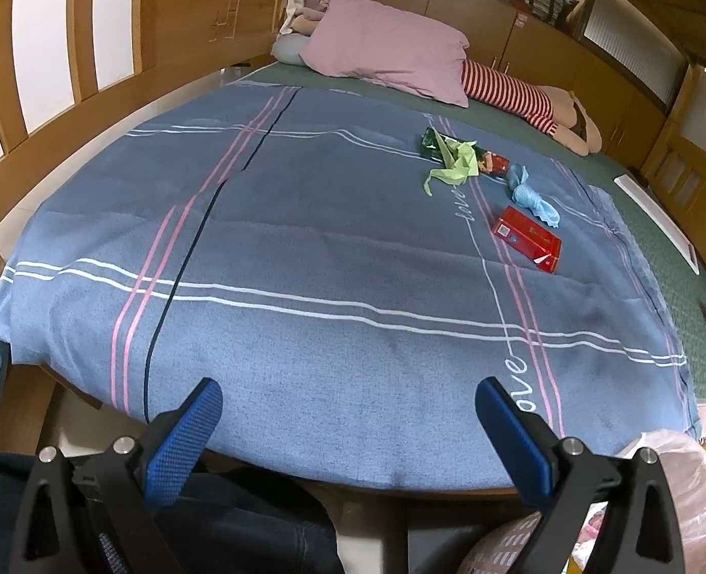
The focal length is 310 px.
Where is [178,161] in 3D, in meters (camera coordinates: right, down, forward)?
(-0.228, -0.166, 0.340)

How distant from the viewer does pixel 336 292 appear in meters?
0.253

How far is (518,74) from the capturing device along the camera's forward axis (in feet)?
3.425

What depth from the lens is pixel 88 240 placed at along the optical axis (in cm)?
22.9

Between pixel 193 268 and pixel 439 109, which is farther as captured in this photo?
pixel 439 109

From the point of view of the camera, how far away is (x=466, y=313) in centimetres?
26.5

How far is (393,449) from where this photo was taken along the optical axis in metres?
0.185

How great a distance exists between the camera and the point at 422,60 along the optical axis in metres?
0.724

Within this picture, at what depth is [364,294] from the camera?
0.256 metres

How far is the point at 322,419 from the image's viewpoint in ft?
0.628

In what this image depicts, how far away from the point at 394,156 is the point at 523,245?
0.222 meters

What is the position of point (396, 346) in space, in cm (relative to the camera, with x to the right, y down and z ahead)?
(3.3, 4.5, 23.2)

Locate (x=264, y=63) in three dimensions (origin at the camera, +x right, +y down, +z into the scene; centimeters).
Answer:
(-28.1, -72.2, 78.7)

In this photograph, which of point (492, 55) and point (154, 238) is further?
point (492, 55)

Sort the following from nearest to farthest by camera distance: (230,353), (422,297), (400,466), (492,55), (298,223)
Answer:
(400,466) → (230,353) → (422,297) → (298,223) → (492,55)

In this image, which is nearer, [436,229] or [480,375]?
[480,375]

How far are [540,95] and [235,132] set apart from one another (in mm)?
1106

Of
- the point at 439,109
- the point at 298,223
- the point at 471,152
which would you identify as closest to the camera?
the point at 298,223

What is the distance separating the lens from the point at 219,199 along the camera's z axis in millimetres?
300

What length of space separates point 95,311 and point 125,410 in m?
0.084

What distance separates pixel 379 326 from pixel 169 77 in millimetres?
616

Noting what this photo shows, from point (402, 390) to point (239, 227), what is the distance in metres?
0.204

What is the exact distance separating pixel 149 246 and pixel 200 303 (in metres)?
0.087
